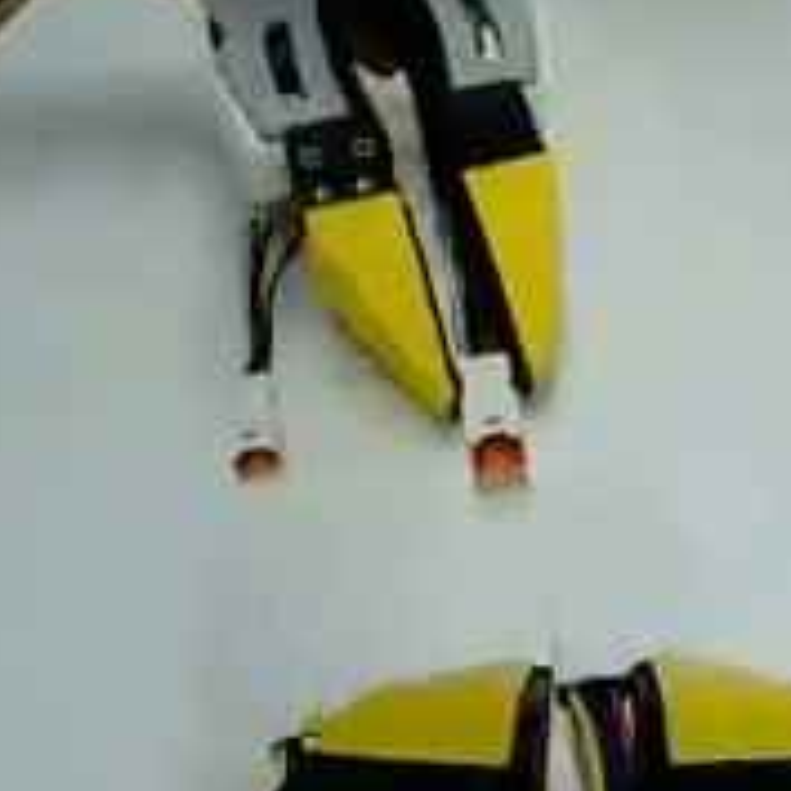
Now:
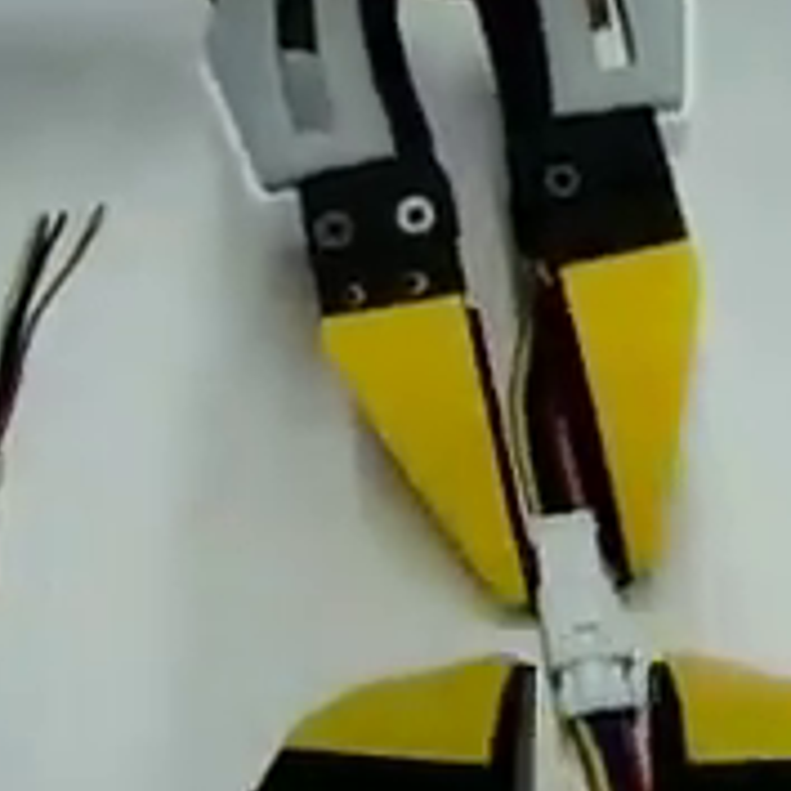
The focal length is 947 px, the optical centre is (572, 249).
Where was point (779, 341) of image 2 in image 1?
out of view
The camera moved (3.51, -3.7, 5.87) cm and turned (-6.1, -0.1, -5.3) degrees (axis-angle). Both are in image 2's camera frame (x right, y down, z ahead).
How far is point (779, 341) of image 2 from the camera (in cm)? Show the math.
Same point in image 1: out of view, so can't triangulate
Estimated depth ≈ 18.0 cm
